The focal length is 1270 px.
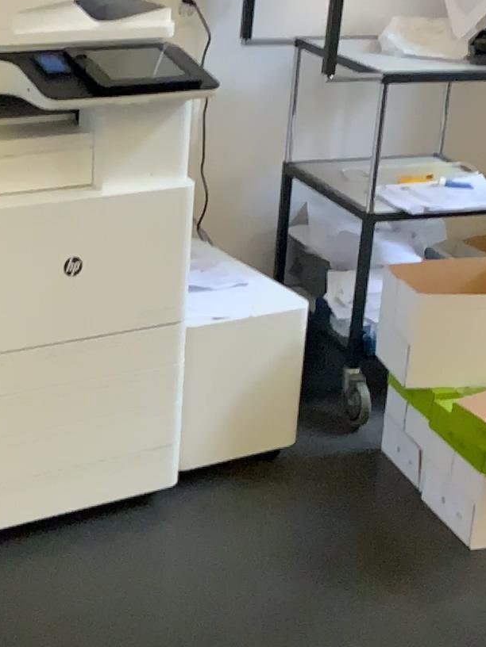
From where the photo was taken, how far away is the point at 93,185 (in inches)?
98.5

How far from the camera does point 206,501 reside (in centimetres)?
290

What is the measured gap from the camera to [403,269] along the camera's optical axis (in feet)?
10.3

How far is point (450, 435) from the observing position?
9.39 feet

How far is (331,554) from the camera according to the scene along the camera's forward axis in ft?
9.06

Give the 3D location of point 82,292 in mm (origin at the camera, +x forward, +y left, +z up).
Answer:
(2548, 325, 62)

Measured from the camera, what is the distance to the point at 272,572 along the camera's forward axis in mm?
2674

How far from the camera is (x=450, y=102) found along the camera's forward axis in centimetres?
403

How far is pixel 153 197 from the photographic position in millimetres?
2577

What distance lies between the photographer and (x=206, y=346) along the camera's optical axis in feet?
9.27
